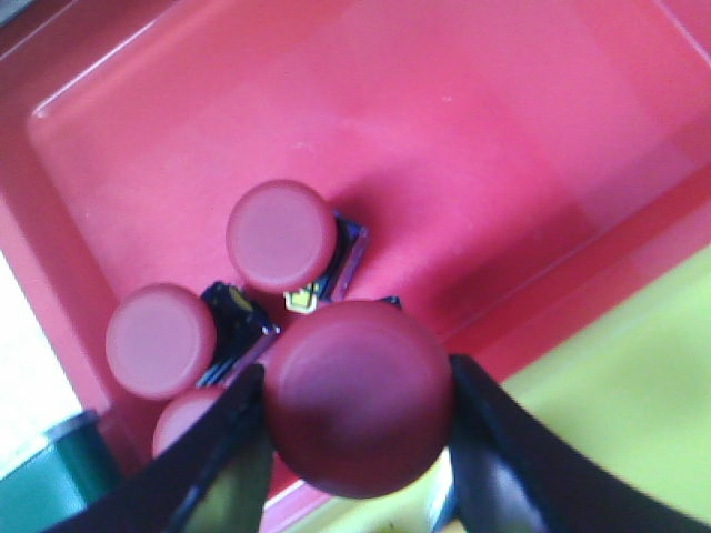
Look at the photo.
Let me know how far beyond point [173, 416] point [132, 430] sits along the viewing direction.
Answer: Around 5.2 cm.
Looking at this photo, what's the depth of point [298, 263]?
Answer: Around 18.1 cm.
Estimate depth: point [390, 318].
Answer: Around 10.4 cm.
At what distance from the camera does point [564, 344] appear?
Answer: Around 23.6 cm.
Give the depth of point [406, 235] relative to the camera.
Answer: Around 25.3 cm.
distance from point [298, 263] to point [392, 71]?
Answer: Around 12.8 cm.
